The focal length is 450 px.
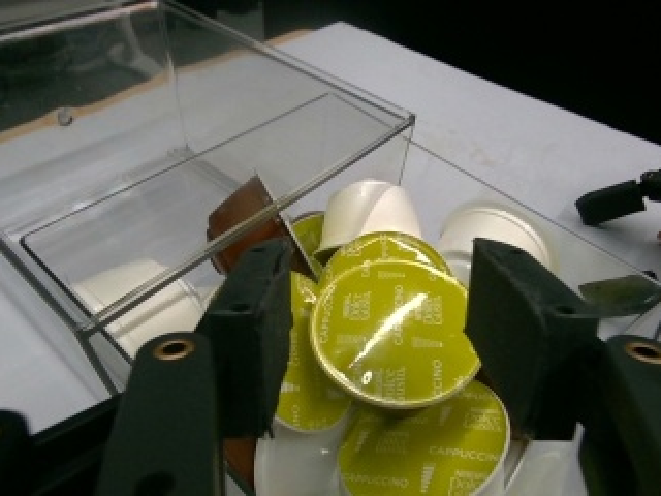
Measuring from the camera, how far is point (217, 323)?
6.9 centimetres

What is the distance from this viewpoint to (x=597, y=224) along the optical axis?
35.5cm

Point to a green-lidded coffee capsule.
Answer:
[393, 333]

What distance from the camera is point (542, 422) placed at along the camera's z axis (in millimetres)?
73

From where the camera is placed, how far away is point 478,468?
0.453 ft

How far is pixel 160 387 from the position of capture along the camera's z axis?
0.056 metres

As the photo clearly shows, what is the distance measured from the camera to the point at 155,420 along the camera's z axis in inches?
2.02

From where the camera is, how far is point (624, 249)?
34.5 cm
